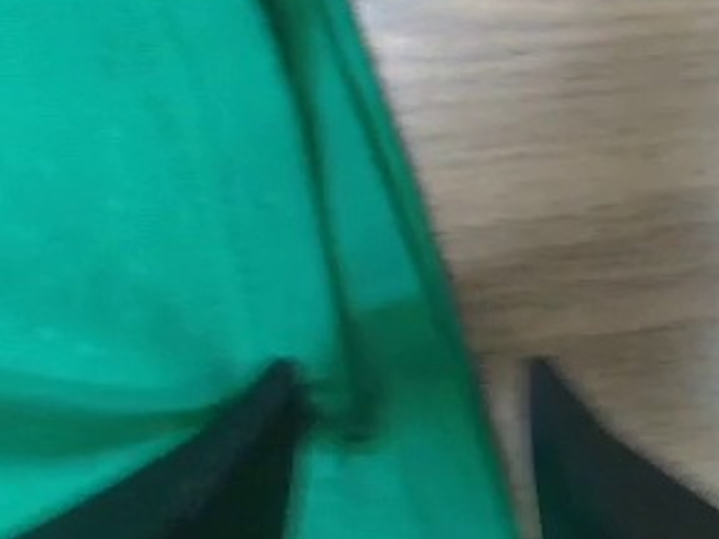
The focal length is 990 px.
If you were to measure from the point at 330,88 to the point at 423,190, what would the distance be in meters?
0.021

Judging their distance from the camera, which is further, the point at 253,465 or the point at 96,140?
the point at 96,140

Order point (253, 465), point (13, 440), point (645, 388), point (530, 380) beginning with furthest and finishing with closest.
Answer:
point (13, 440), point (645, 388), point (530, 380), point (253, 465)

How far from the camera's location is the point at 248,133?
0.153 meters

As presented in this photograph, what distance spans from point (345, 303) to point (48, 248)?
52 mm

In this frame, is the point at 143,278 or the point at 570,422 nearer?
the point at 570,422

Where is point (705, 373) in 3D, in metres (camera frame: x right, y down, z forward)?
(0.054, 0.016, 0.150)

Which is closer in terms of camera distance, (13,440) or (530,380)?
(530,380)

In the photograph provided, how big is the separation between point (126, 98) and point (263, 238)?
0.030 meters

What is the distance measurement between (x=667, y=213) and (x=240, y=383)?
0.252 ft

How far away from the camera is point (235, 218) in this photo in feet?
0.523

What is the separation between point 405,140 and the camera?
0.150 m

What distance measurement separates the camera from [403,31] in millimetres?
144

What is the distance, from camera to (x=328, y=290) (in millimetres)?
159

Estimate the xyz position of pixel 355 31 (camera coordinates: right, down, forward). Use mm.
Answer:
(0, -35, 145)

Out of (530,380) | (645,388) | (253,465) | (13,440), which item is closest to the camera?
(253,465)

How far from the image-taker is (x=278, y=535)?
122 mm

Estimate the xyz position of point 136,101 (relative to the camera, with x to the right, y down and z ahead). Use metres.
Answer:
(-0.034, -0.026, 0.156)

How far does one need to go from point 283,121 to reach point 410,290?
33 millimetres

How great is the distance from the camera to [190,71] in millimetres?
152

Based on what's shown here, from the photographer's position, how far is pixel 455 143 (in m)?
0.148

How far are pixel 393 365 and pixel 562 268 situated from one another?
0.032 m

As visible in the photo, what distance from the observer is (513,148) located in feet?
0.478
